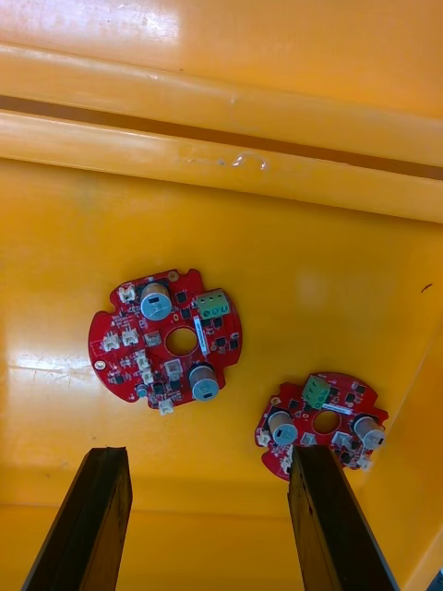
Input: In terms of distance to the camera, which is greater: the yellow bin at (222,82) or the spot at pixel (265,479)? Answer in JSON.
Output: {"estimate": "spot at pixel (265,479)"}
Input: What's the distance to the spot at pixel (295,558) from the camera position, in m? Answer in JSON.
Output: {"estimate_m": 0.279}
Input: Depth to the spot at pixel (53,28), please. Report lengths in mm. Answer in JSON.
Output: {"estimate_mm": 160}
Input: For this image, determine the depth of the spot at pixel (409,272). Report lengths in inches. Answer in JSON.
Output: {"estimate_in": 8.5}
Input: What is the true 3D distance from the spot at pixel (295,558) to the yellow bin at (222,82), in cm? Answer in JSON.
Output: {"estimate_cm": 32.8}
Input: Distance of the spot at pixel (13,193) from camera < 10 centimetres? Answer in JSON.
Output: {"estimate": false}
